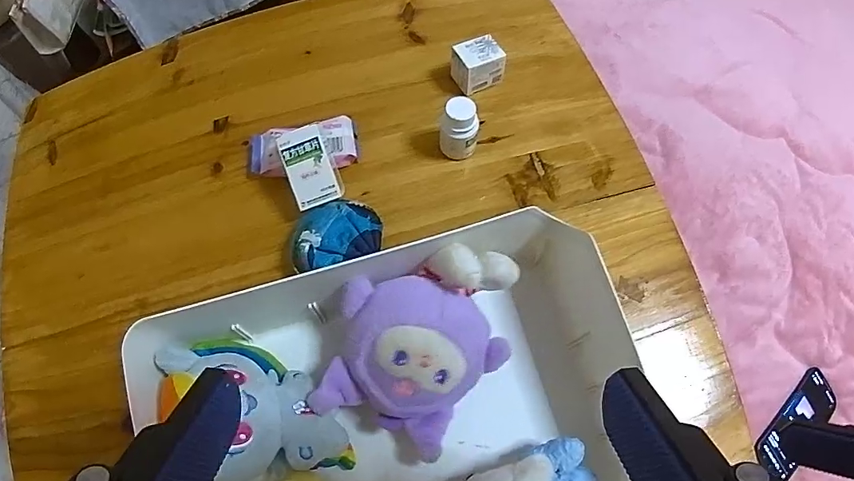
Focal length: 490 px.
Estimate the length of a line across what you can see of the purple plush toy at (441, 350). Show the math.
Physical size ~ 10.5 cm
Edge pixels: (348, 320), (498, 369)
Apparent size = sqrt((498 - 348)**2 + (369 - 320)**2) = 158 px
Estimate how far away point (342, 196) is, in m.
0.372
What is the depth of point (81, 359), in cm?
34.9
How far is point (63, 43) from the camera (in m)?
0.653
